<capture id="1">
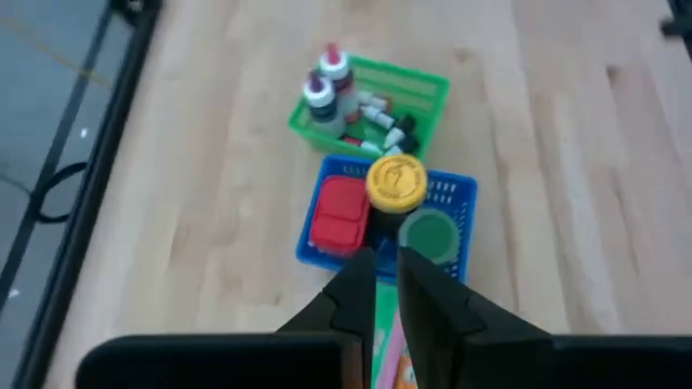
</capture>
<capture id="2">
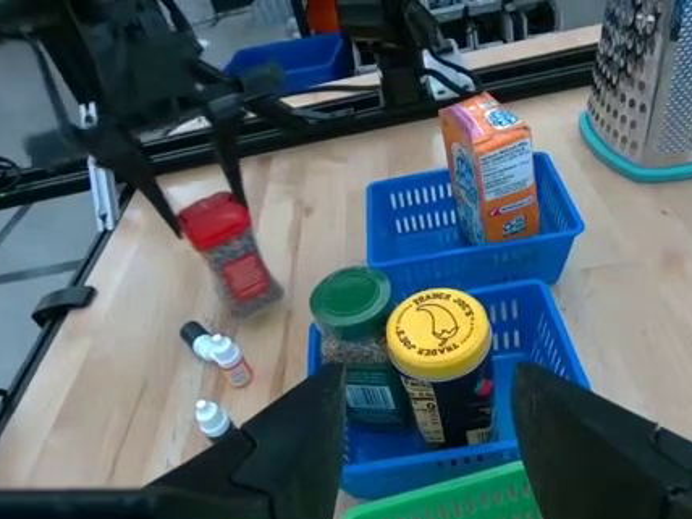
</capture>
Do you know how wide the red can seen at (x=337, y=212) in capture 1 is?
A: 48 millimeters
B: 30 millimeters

A

